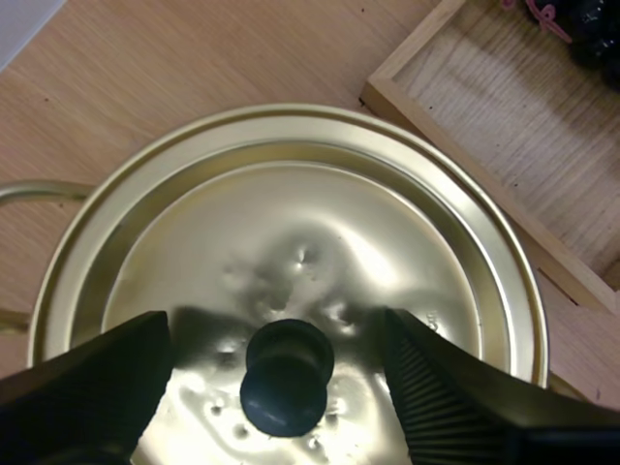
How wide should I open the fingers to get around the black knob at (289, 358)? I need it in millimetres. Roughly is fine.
Around 21 mm

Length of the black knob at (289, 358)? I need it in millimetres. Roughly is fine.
Around 34 mm

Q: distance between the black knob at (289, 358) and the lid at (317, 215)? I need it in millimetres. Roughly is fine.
Around 48 mm

